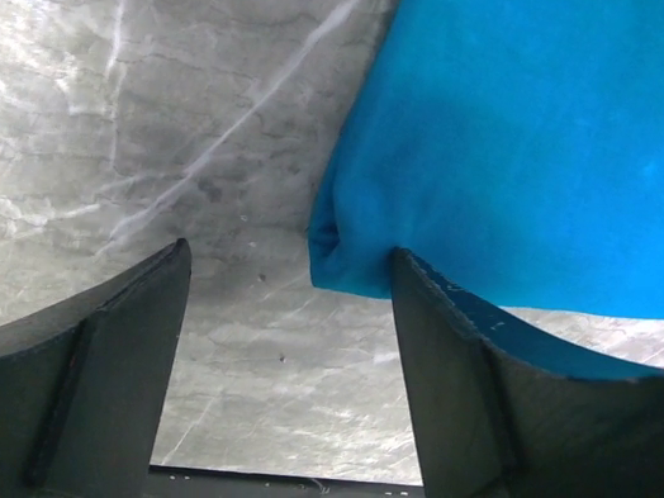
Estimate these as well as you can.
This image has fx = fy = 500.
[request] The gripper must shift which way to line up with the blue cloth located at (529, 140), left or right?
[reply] right
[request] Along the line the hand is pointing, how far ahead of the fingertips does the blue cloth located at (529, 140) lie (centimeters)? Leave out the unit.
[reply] 2.4
